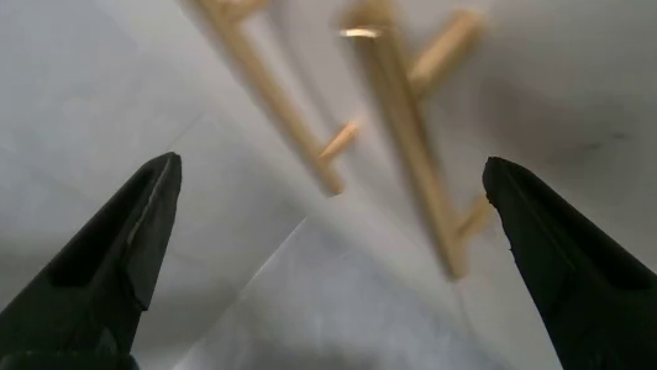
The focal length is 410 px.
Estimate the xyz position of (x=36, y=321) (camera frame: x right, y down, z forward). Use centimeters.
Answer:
(-5.0, 2.4, 6.7)

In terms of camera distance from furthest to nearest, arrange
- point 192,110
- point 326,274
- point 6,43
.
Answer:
point 326,274, point 192,110, point 6,43

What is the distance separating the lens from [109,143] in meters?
0.524

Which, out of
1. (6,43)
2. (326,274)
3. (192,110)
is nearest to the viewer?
(6,43)

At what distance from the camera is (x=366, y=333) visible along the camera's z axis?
28.86 inches

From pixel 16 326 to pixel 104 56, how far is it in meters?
0.482

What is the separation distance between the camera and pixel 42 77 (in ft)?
1.413

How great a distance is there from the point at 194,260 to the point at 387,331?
36.9 cm

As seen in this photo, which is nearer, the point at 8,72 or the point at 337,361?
the point at 8,72

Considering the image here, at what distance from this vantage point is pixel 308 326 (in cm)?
78.0

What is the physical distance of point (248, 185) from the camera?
738mm

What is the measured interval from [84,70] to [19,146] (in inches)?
4.62

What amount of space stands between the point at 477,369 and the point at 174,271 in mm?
530

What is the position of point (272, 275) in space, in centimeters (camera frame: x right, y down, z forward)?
(-12.0, 19.3, 86.1)

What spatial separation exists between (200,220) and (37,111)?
1.033 feet

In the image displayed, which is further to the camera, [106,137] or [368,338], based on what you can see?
[368,338]

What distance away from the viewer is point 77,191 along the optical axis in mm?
528

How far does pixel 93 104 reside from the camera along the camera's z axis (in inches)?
18.95

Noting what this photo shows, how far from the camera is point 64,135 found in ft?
1.571

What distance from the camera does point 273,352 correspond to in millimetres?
780

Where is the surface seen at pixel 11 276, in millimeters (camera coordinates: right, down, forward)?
(-430, 125, 527)

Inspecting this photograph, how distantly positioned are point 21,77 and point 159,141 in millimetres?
186

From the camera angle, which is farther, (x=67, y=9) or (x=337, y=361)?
(x=337, y=361)
